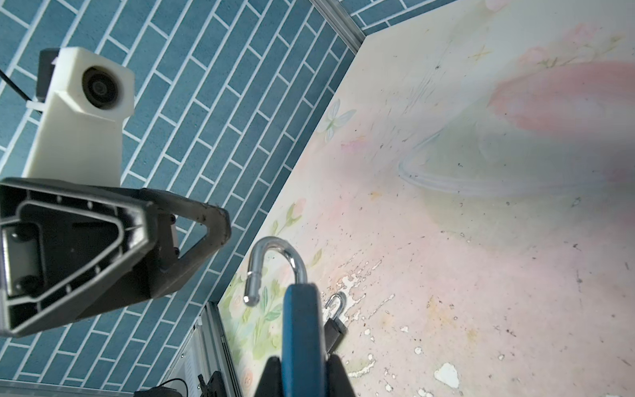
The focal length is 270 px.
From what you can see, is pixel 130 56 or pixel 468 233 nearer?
pixel 468 233

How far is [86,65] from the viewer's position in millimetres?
135

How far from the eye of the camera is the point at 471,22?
0.430 m

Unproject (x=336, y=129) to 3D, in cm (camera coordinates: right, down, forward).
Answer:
(4.0, -13.2, 57.9)

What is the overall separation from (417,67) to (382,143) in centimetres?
13.5

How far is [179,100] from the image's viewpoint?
0.550 metres

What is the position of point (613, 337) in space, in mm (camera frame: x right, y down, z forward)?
(198, 87, 189)

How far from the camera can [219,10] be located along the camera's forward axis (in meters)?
0.555

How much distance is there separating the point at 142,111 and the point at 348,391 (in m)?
0.613

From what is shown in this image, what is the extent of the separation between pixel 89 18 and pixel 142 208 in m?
0.560

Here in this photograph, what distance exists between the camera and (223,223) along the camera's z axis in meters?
0.127

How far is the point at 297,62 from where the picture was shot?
65.8cm

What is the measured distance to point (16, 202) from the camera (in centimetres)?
10.8

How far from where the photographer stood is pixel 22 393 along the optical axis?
0.501 metres

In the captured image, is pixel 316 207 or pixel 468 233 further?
pixel 316 207

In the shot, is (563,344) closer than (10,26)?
Yes

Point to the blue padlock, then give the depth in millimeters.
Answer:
[302,328], 77 millimeters

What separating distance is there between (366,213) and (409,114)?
162 millimetres
